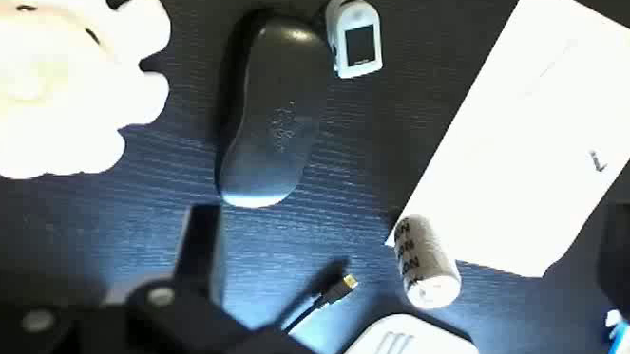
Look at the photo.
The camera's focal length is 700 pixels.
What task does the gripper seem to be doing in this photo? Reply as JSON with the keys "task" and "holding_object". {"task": "unclear, possibly picking up or sorting items on a dark tabletop", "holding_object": "none visible"}
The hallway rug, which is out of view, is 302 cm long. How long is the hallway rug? 302 cm
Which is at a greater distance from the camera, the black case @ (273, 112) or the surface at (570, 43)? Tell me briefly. The surface at (570, 43) is the farther one.
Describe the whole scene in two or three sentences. Assorted items are spread over a dark, wood-grained surface seen from above. They include a black elongated case, a small white device with a dark screen, a white sheet or envelope, a whitish roll with dark lettering, a cable connector and a pale plush-like object. Dark gripper parts show at the lower left.
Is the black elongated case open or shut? The black case is shut.
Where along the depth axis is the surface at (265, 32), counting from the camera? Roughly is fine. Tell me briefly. It's about 520 mm away.
